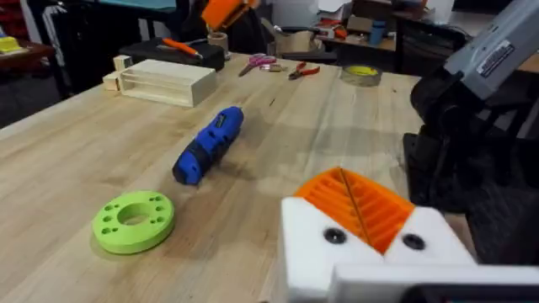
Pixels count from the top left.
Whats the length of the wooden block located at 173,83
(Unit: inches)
8.3 inches.
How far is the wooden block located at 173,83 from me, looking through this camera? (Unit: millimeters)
648 millimeters.
